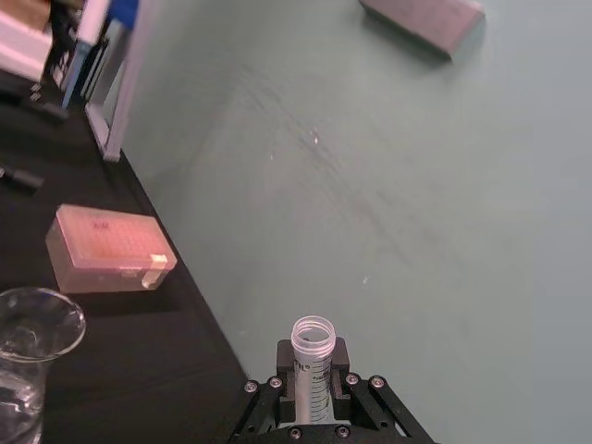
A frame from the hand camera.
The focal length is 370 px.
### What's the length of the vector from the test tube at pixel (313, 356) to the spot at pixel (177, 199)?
Best guess: 105.4 centimeters.

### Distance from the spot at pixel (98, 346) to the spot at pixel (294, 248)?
They're about 53.1 centimeters apart.

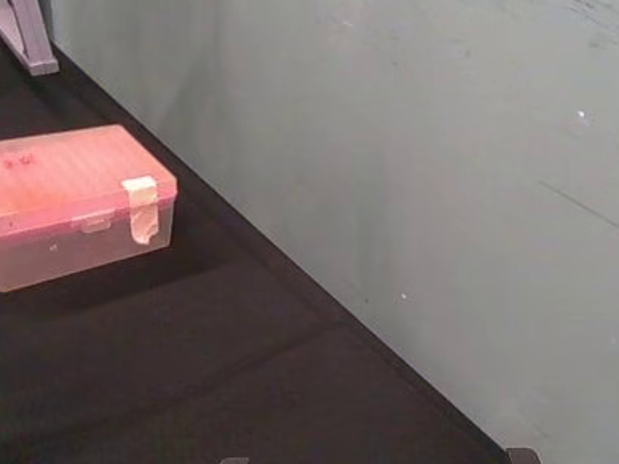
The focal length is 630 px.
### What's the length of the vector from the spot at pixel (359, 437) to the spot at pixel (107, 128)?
Best guess: 26.9 centimeters.

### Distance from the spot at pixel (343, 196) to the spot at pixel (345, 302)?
They're about 17.9 centimeters apart.

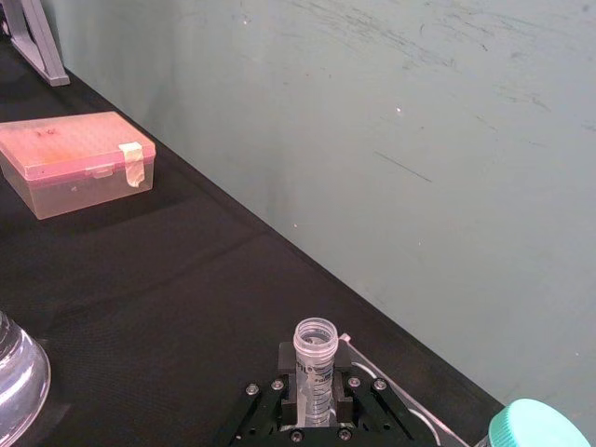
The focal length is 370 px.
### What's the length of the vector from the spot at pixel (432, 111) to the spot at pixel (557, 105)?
Best guess: 16.7 centimeters.

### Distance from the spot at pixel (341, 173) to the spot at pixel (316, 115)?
They're about 12.7 centimeters apart.

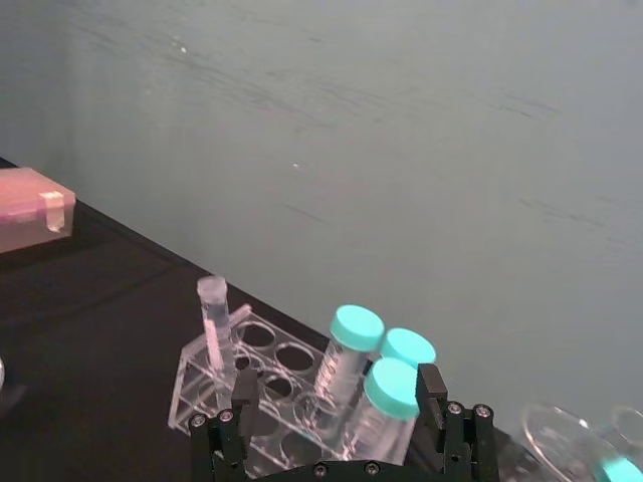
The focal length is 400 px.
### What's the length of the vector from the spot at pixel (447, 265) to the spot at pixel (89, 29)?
Best guess: 92.8 centimeters.

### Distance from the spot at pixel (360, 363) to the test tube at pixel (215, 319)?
They're about 9.9 centimeters apart.

